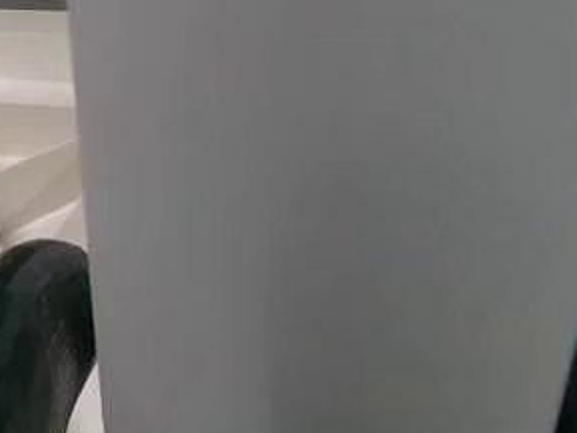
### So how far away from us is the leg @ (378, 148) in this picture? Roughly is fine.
0.05 m

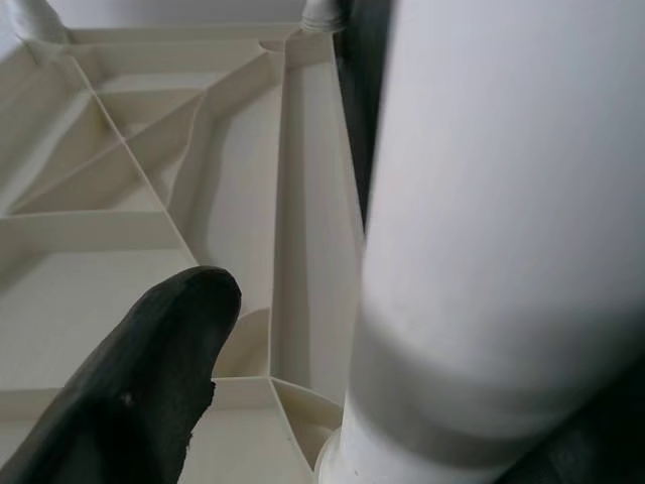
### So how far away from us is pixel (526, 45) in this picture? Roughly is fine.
0.07 m

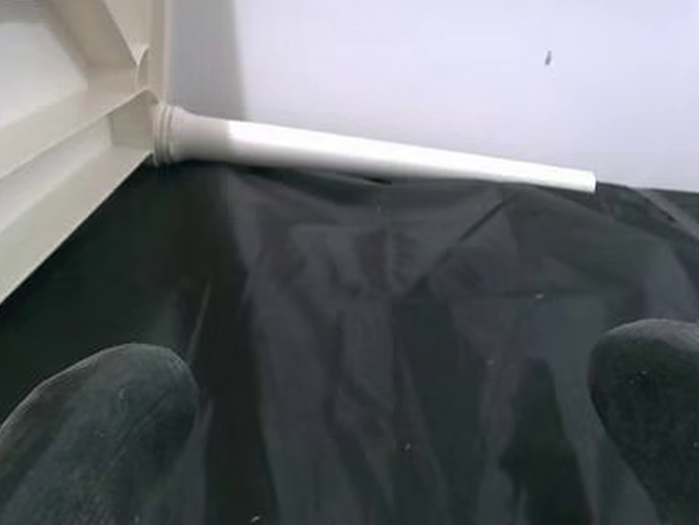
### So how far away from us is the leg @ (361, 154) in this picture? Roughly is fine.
0.66 m

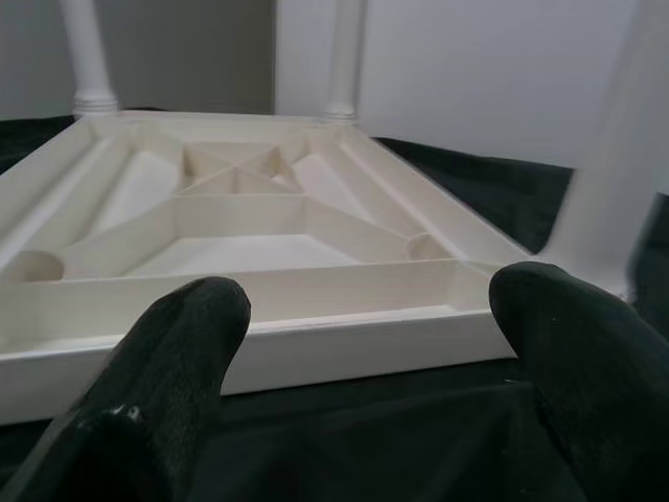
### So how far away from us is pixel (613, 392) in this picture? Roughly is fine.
0.06 m

